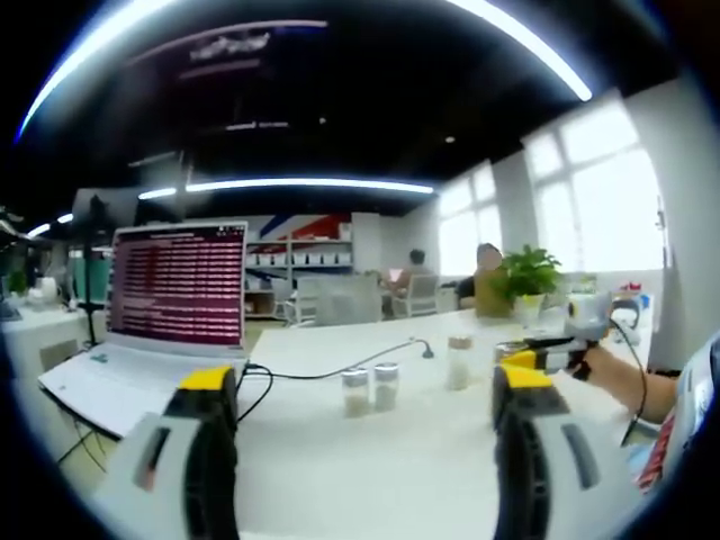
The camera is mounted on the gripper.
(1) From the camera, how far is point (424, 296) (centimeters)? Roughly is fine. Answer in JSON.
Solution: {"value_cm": 287}
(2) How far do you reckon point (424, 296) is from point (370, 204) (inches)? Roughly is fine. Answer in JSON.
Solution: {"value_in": 121}
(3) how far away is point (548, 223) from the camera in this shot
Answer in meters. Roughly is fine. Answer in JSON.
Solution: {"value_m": 2.11}
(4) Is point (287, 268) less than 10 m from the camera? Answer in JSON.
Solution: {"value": true}
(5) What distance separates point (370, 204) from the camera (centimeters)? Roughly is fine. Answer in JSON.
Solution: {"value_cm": 529}
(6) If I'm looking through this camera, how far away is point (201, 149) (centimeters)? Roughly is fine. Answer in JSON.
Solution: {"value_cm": 238}
